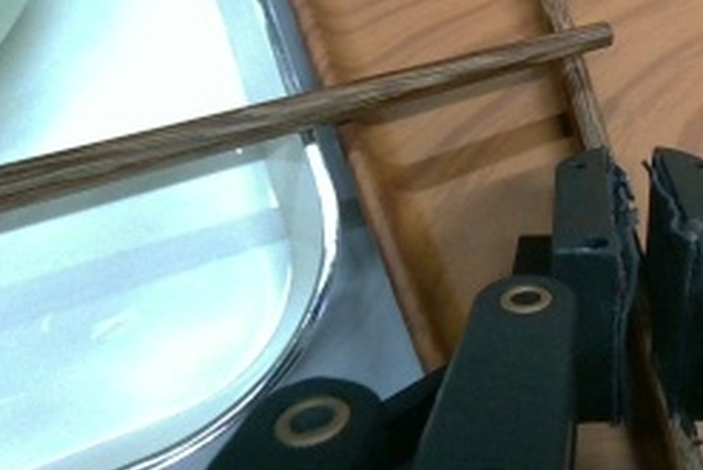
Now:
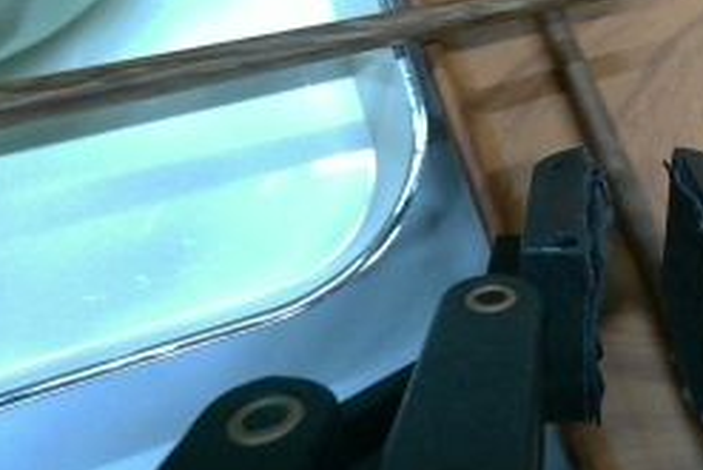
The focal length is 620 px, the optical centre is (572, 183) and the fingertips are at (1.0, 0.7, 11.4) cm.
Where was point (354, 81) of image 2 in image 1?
[266, 164]
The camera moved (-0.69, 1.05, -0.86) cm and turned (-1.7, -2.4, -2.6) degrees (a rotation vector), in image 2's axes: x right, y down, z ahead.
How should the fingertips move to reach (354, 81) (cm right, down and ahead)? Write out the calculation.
Same point in image 1: (266, 164)
Lens distortion: small
Without the rotation = (266, 164) rotated by (1.7, 2.4, 2.6) degrees = (299, 133)
Parallax in x = 299 - 354 = -55 px
Pixels from centre = 299 - 572 = -273 px
Depth = (focal length * move right - pixels from centre * move ahead) / parallax = (620 * (-0.69) - (-273) * (-0.86)) / (-55) = (-427.8 - 234.78) / (-55) = -662.58 / (-55) = 12.0 cm
Right of the camera = (x - centre x) * depth / focal length = (354 - 572) * 12.0 / 620 = -4.2 cm
Down from the camera = (y - centre y) * depth / focal length = (81 - 183) * 12.0 / 620 = -2.0 cm
From the fingertips = (right, down, depth) - fingertips = (-4.2, -2.0, 12.0) - (1.0, 0.7, 11.4) = (-5.2, -2.7, 0.6) cm
Would closing now pinch that exact spot? no
